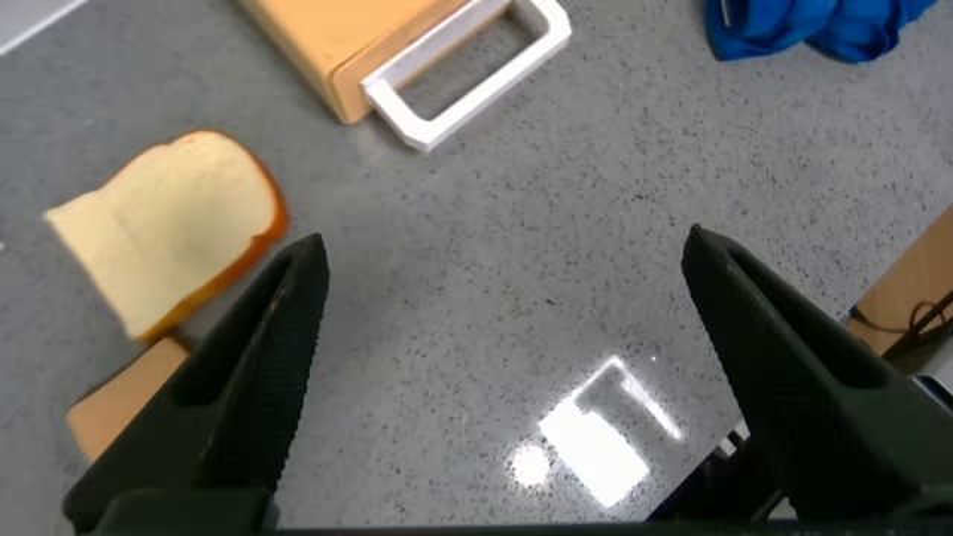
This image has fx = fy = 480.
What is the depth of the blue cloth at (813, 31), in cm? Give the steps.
Physical size: about 14.3 cm
Opposite edges: (708, 31), (900, 31)
Size in pixels = 900 - 708 = 192 px
Distance = focal length * physical size / size in pixels = 480 * 14.3 / 192 = 35.8 cm
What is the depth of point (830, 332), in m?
0.08
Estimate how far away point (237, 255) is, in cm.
32.0
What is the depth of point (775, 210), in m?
0.37
